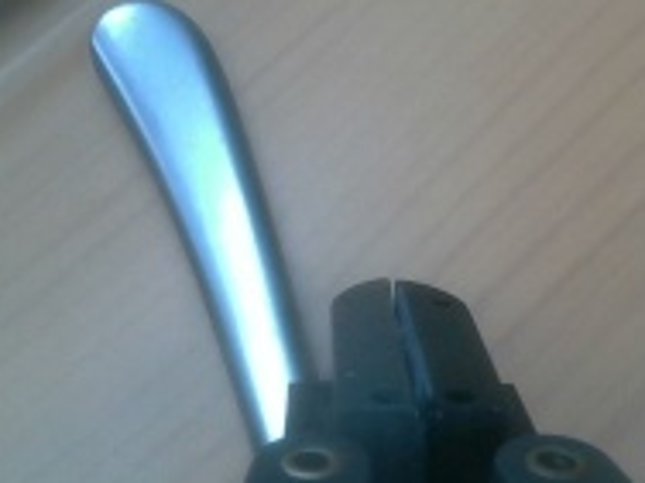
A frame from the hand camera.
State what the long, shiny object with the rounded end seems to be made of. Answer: It seems to be made of smooth, polished metal.
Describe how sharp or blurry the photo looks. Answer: The photo is soft and somewhat blurry, with little fine detail.
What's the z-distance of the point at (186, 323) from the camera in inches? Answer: 4.5 inches
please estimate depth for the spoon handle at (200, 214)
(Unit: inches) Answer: 4.6 inches
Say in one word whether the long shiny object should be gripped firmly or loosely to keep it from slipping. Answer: Firmly
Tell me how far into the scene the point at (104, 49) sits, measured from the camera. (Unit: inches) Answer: 4.9 inches
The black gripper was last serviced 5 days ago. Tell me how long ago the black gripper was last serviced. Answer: 5 days ago
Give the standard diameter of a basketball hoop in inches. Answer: 18 inches
